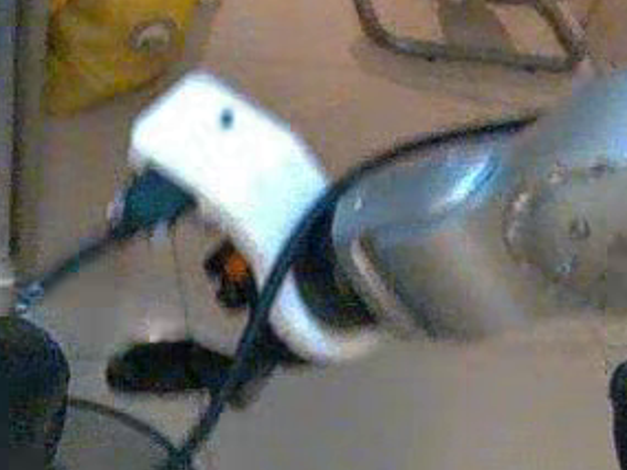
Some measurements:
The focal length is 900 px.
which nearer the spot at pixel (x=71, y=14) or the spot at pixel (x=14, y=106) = spot at pixel (x=14, y=106)
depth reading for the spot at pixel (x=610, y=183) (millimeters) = 233
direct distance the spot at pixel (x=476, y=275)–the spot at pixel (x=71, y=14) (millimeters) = 892
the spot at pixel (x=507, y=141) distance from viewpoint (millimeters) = 271
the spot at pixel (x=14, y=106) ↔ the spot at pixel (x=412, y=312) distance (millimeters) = 686
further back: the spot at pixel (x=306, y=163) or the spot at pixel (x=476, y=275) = spot at pixel (x=306, y=163)
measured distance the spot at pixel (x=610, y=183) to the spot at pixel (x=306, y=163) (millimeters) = 119
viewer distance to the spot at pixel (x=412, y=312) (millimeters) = 290
